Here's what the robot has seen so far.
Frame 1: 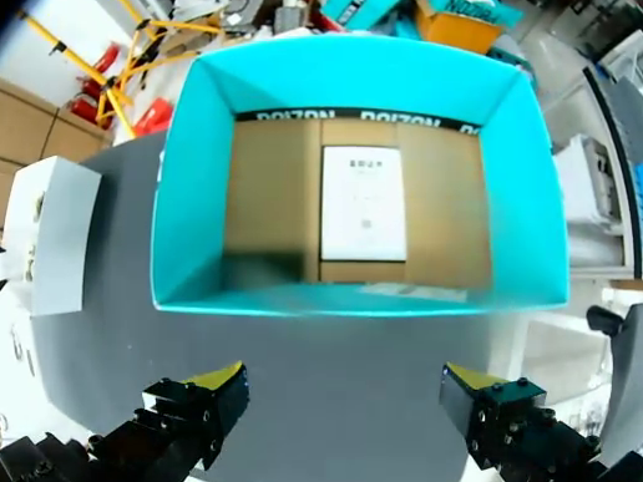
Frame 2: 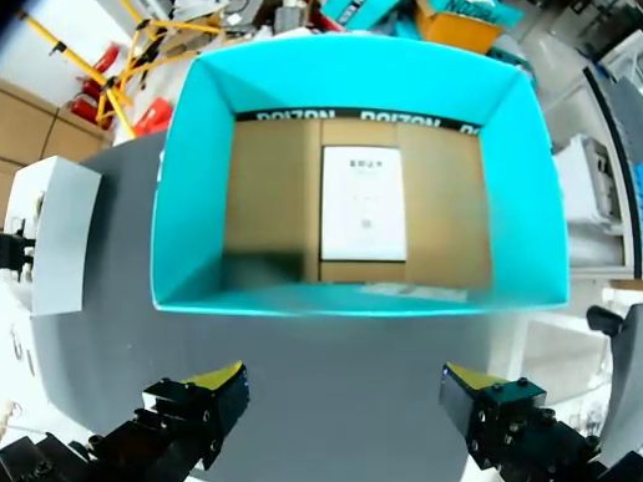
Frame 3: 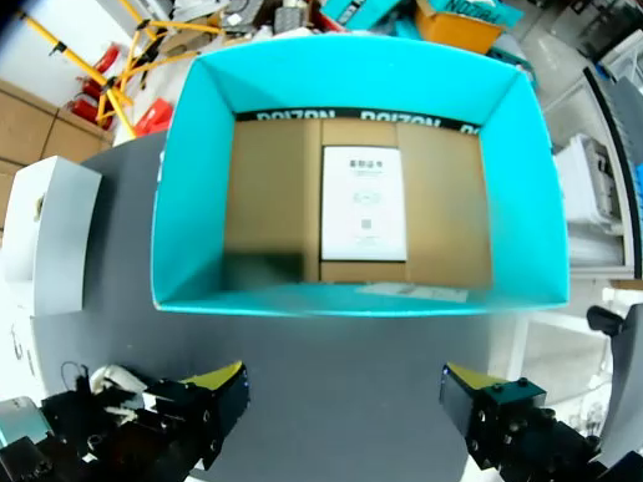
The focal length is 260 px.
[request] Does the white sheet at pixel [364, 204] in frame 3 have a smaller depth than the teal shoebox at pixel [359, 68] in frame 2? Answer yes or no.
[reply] no
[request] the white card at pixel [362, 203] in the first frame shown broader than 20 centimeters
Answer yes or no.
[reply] no
